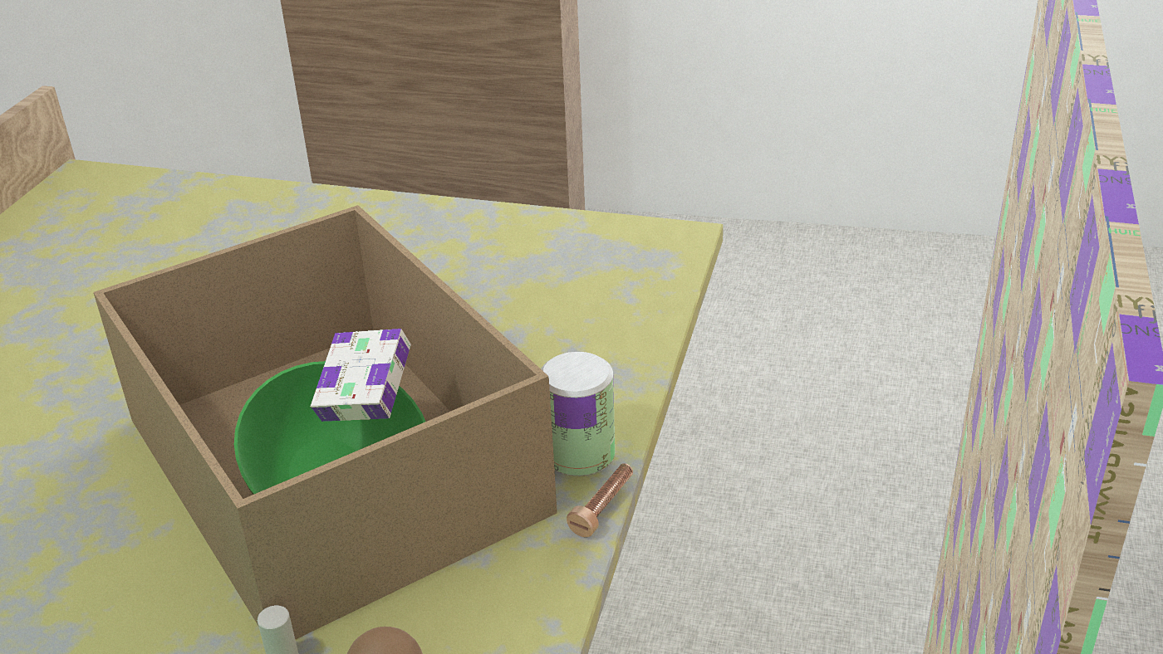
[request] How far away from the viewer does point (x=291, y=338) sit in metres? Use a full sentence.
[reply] Point (x=291, y=338) is at a depth of 1.47 m.
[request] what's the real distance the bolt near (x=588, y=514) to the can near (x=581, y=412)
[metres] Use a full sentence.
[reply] The straight-line distance between the bolt near (x=588, y=514) and the can near (x=581, y=412) is 0.10 m.
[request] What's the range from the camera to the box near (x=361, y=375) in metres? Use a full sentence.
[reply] The distance from the camera to the box near (x=361, y=375) is 1.24 m.
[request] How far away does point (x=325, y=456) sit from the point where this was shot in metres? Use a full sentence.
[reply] Point (x=325, y=456) is at a depth of 1.30 m.
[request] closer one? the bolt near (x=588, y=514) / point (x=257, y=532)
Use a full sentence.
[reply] Depth-wise, of the bolt near (x=588, y=514) and point (x=257, y=532), the nearer is point (x=257, y=532).
